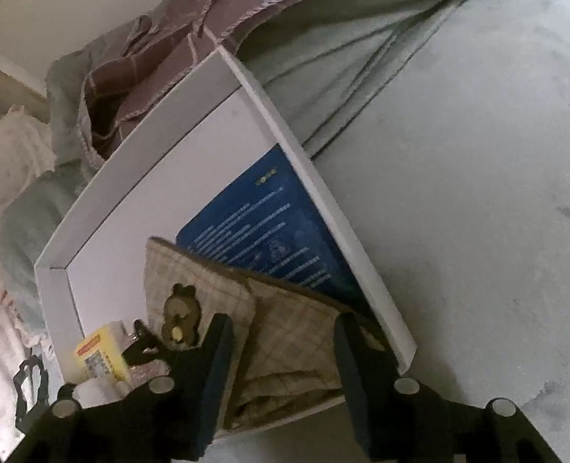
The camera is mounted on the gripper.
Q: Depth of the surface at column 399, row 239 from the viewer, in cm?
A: 17 cm or so.
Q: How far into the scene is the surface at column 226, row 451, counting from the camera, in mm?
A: About 170 mm from the camera.
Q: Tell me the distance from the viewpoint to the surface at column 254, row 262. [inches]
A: The depth is 7 in.
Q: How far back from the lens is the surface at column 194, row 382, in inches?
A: Roughly 3 in from the viewpoint.
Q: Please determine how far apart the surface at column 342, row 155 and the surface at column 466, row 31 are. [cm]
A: approx 15 cm
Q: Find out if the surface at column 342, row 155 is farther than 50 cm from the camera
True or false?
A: False.
